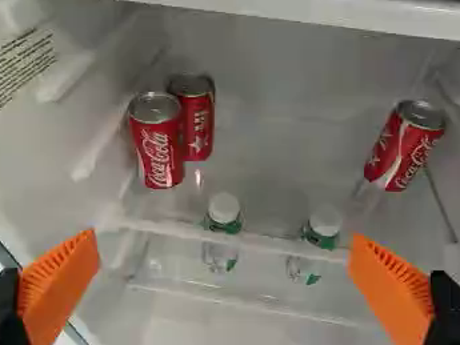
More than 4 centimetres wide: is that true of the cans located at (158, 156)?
Yep
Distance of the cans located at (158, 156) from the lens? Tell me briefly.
In camera coordinates, the cans located at (158, 156) has a depth of 34.3 centimetres.
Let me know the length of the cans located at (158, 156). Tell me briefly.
Lengthwise, the cans located at (158, 156) comes in at around 11.3 centimetres.
